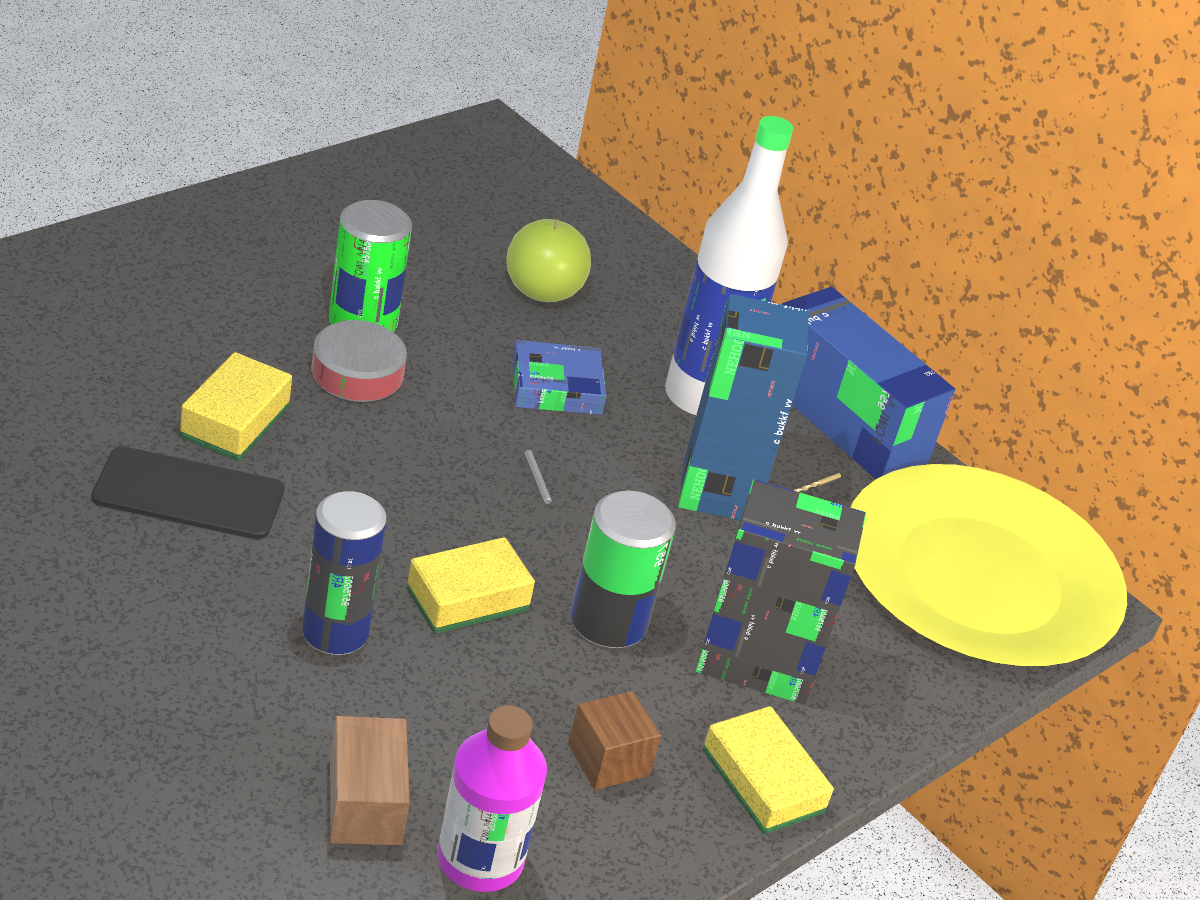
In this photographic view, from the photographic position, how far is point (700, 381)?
189.3 centimetres

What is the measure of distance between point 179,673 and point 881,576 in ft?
2.007

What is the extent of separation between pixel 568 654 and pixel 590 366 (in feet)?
1.172

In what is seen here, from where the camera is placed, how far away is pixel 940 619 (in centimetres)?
175.0

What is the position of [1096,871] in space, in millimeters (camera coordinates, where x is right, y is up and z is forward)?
(541, -459, 2203)

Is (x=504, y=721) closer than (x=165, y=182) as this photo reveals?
Yes

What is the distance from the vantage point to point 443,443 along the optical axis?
1820 mm

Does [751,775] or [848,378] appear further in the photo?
[848,378]

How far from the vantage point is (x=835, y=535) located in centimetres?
157.1

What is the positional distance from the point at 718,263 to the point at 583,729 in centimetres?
48.4

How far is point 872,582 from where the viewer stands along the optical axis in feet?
5.749

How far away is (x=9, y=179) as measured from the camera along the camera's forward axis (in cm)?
305.4

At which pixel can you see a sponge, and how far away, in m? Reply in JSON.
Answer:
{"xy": [235, 406], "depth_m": 1.750}

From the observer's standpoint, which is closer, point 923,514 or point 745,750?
point 745,750

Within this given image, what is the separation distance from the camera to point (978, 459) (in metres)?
2.137

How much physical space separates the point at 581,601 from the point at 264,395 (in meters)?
0.349

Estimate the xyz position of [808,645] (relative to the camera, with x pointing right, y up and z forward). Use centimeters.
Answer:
(16.6, -15.6, 161.0)

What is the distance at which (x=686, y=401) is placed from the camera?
75.31 inches
